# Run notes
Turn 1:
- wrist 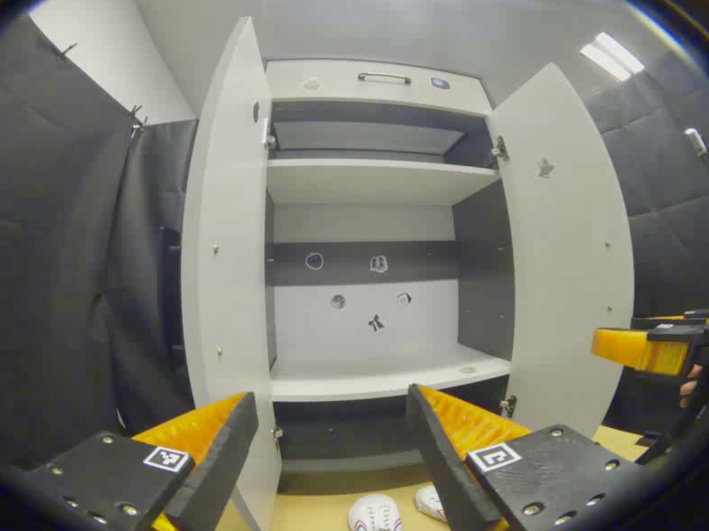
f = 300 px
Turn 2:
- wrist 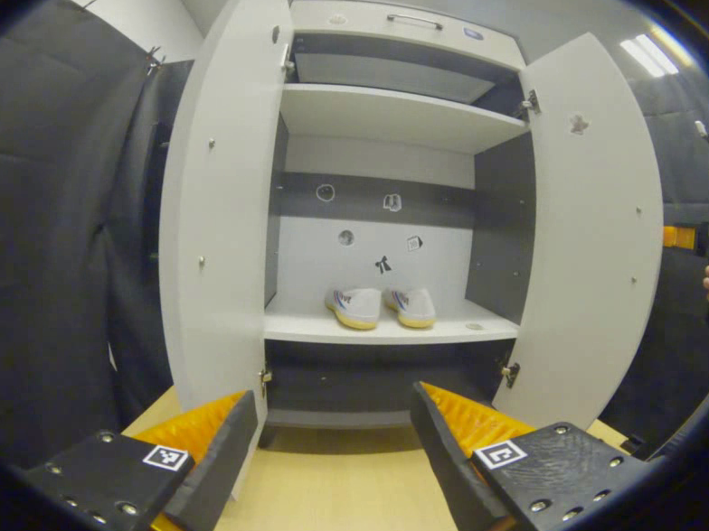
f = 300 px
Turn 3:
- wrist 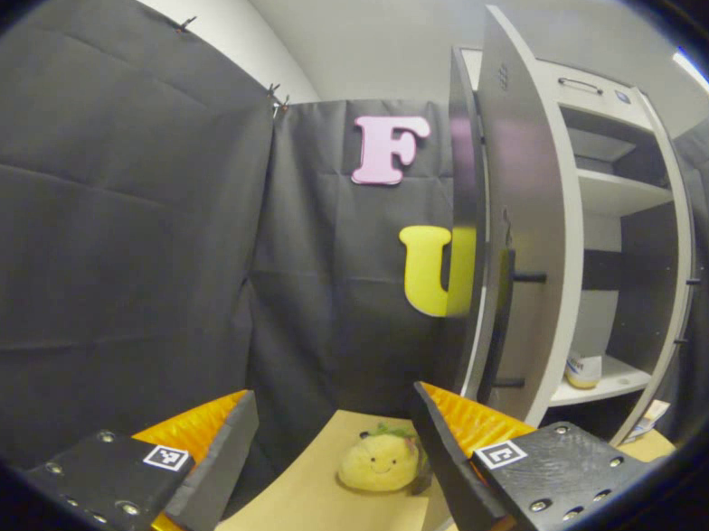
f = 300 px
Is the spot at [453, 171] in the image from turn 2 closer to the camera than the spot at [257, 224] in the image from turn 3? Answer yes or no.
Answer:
yes
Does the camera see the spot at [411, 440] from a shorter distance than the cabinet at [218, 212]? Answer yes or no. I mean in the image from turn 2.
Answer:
no
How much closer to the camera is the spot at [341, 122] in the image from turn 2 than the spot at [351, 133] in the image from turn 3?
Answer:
57.7 centimeters
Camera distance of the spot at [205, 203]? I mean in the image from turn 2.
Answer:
about 19.2 centimeters
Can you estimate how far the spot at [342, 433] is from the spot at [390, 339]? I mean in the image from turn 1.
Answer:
about 29.4 centimeters
